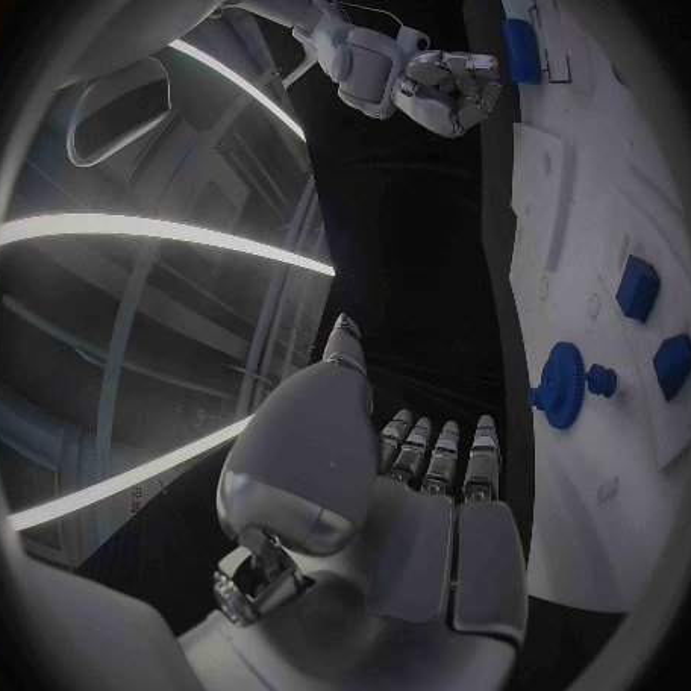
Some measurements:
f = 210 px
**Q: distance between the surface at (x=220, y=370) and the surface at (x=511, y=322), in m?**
2.396 m

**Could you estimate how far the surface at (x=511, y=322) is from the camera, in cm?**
28.2 cm

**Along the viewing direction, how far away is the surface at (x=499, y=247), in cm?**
34.7 cm

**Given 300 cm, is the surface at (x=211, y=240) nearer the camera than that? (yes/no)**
yes

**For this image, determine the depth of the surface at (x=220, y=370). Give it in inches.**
78.5 in

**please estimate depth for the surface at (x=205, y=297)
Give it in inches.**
70.0 in

